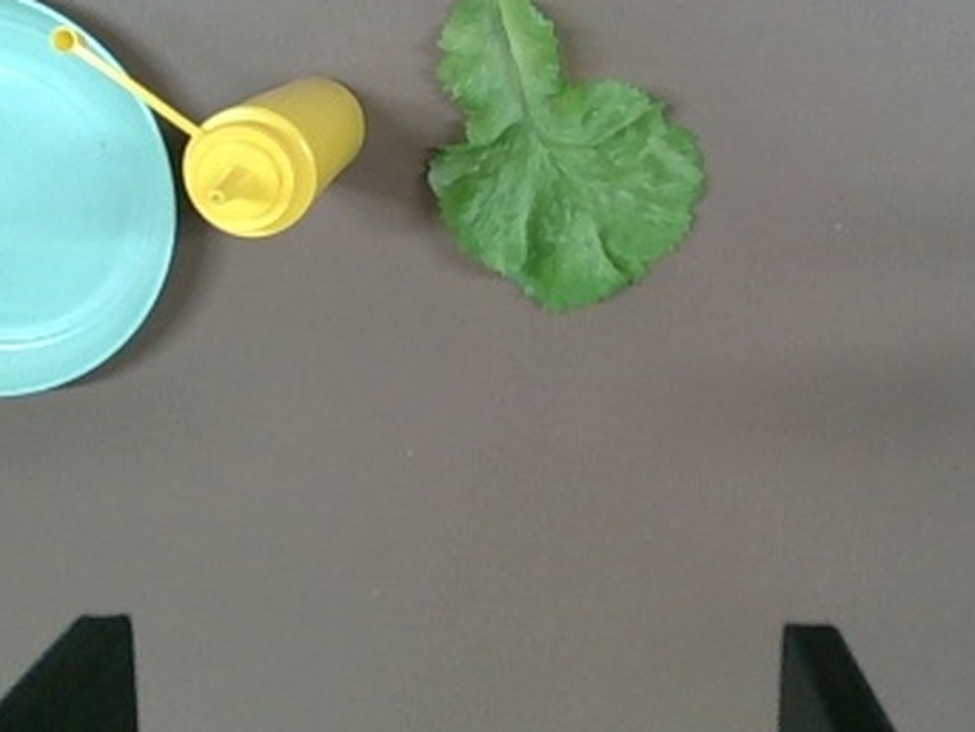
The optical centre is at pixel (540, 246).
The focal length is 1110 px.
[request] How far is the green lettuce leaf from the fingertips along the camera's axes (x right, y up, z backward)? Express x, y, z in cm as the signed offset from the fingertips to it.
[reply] 2.2, 9.5, -35.9
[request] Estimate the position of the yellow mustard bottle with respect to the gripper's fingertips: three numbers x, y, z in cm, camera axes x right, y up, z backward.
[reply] -8.1, 9.0, -22.0
